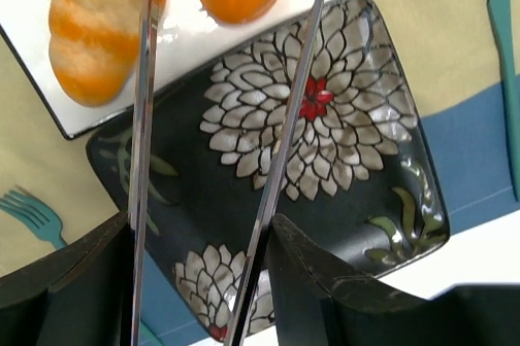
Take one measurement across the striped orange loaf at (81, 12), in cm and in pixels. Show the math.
Physical size ~ 4.6 cm
Edges: (50, 11), (138, 16)
Size in pixels = sqrt((138 - 50)**2 + (16 - 11)**2) = 88 px
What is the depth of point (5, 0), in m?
0.225
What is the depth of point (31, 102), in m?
0.253
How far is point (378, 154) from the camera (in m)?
0.271
